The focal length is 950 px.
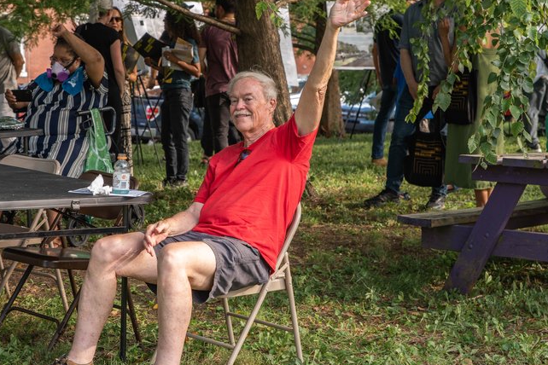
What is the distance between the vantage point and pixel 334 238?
7.03 meters

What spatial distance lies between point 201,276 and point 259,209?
17.5 inches

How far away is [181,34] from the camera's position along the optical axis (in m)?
9.42

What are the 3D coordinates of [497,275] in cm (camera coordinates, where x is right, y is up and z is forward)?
(134, -56, 581)

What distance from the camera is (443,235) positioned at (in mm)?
5540

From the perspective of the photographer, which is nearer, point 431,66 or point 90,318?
point 90,318

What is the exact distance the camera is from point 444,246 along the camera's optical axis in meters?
5.57

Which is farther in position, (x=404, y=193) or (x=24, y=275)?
(x=404, y=193)

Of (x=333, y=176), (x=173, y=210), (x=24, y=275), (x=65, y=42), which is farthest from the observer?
(x=333, y=176)

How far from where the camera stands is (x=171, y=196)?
8526 millimetres

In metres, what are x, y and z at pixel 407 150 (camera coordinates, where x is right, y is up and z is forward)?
(1.06, 0.26, 7.60)

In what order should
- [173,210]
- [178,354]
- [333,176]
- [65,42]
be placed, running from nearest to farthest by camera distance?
[178,354], [65,42], [173,210], [333,176]

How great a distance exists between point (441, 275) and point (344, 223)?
1.78 meters

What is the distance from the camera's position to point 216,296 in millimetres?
3876

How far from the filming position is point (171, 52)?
29.7 ft

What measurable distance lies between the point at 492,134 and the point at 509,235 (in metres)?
1.18

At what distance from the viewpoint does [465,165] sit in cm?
647

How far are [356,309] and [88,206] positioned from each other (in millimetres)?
1642

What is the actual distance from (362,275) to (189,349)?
5.48 ft

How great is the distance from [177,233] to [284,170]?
557mm

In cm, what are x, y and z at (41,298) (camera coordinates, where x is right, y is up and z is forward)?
(-131, -66, 536)

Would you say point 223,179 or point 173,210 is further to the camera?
point 173,210

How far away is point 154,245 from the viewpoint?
3951 mm
